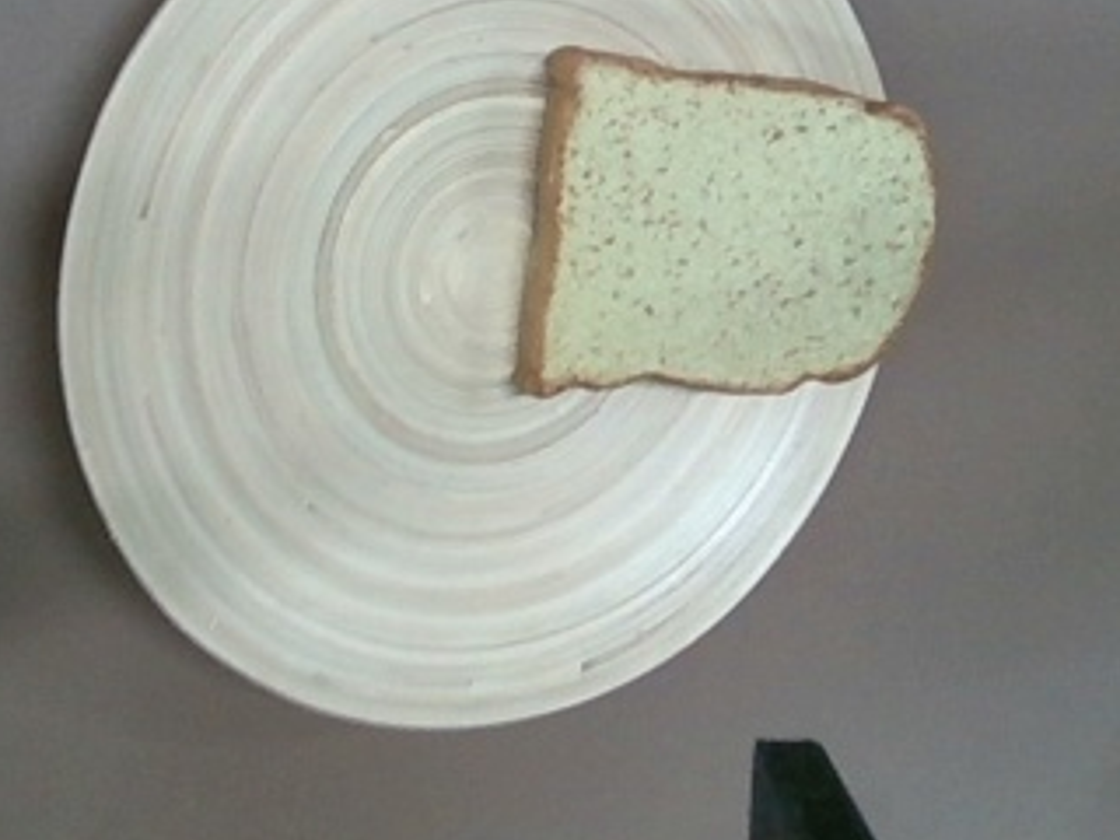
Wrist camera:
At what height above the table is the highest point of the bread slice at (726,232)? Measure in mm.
It reaches 57 mm.
